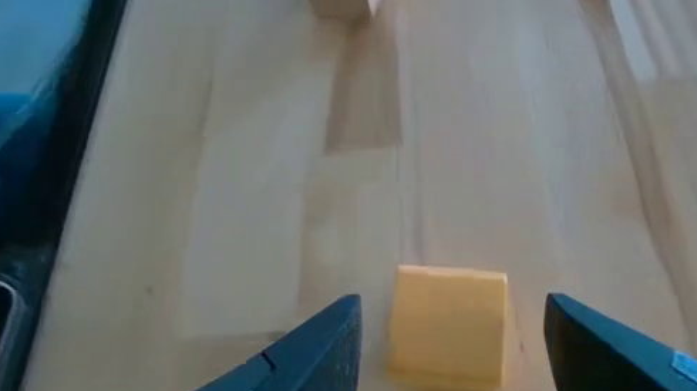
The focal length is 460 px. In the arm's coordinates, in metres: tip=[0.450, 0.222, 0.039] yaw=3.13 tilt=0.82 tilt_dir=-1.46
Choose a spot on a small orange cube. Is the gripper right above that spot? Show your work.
Small orange cube: pixel (447, 327)
Going straight down, the gripper lands at: (461, 328)
Error right in the picture ≈ -0.003 m
Error up in the picture ≈ 0.001 m
Picture right, in the arm's axes = (cos(yaw), sin(yaw)) = (cos(3.13), sin(3.13)) = (-1.000, 0.012)
Picture up, in the arm's axes = (-sin(yaw), cos(yaw)) = (-0.012, -1.000)
Move = error right × picture right + error up × picture up = -0.003 × (-1.000, 0.012) + 0.001 × (-0.012, -1.000) = (0.003, -0.001) m
Target = tip + move = (0.450, 0.222) + (0.003, -0.001) = (0.453, 0.221) m
Length of the move = √(0.003² + (-0.001)²) = 0.003 m
Lined up (within 0.02 m)? 0.003 < 0.02, so yes
